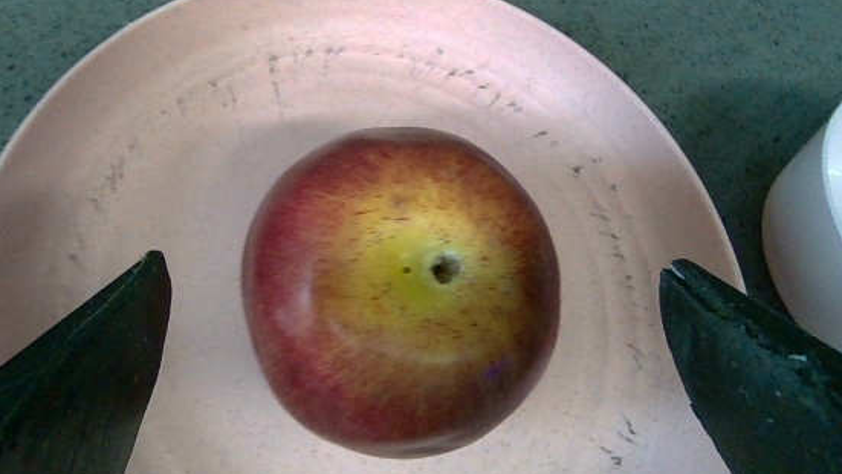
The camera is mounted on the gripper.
1. Determine whether the bowl at <804, 202> or the apple at <401, 263> is closer to the camera.
apple
2. Planning a pinch grasp: is the apple at <401, 263> narrower than the 0.1 m finger gap? Write 1 for yes and 0 for no.
1
3. How far is the plate at <156, 147> located from the bowl at <804, 202> in m? Digits only.
0.212
